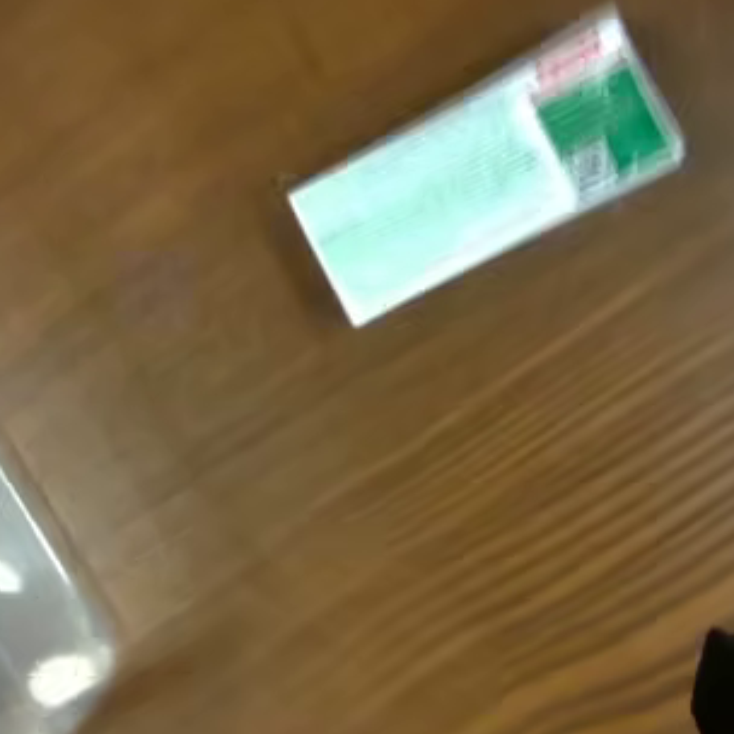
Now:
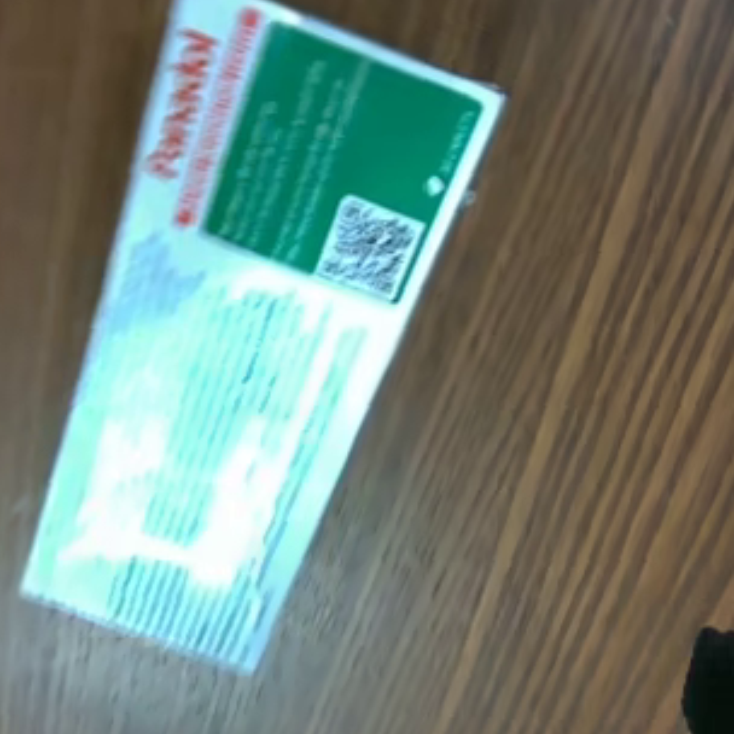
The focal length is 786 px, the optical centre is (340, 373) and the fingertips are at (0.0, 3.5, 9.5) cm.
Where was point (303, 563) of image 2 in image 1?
[439, 284]
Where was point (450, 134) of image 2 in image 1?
[647, 149]
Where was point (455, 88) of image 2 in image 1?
[665, 136]
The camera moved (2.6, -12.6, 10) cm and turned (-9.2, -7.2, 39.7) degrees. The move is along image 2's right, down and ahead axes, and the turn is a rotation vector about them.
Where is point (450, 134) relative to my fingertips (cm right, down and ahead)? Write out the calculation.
In image 1: (647, 149)
Lens distortion: small
Corrected for the turn = (647, 149) rotated by (9.2, 7.2, -39.7) degrees = (497, -203)
Parallax in y = -203 − 134 = -337 px
Pixels from centre = -203 − 373 = -576 px
Depth = (focal length × move down − pixels from centre × move ahead) ÷ parallax = (786 × (-12.6) − (-576) × 10) ÷ (-337) = (-9903.6 − (-5760)) ÷ (-337) = -4143.6 ÷ (-337) = 12.3 cm
Right of the camera = (x − centre x) × depth ÷ focal length = (450 − 340) × 12.3 ÷ 786 = 1.7 cm
Down from the camera = (y − centre y) × depth ÷ focal length = (134 − 373) × 12.3 ÷ 786 = -3.7 cm
Offset = (right, down, depth) − fingertips = (1.7, -3.7, 12.3) − (0.0, 3.5, 9.5) = (1.7, -7.2, 2.8) cm
Would closing now pinch that exact spot? no
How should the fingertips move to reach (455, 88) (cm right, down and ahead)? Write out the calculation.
In image 1: (665, 136)
Lens distortion: small
Corrected for the turn = (665, 136) rotated by (9.2, 7.2, -39.7) degrees = (504, -231)
Parallax in y = -231 − 88 = -319 px
Pixels from centre = -231 − 373 = -604 px
Depth = (focal length × move down − pixels from centre × move ahead) ÷ parallax = (786 × (-12.6) − (-604) × 10) ÷ (-319) = (-9903.6 − (-6040)) ÷ (-319) = -3863.6 ÷ (-319) = 12.1 cm
Right of the camera = (x − centre x) × depth ÷ focal length = (455 − 340) × 12.1 ÷ 786 = 1.8 cm
Down from the camera = (y − centre y) × depth ÷ focal length = (88 − 373) × 12.1 ÷ 786 = -4.4 cm
Offset = (right, down, depth) − fingertips = (1.8, -4.4, 12.1) − (0.0, 3.5, 9.5) = (1.8, -7.9, 2.6) cm
Would closing now pinch that exact spot? no
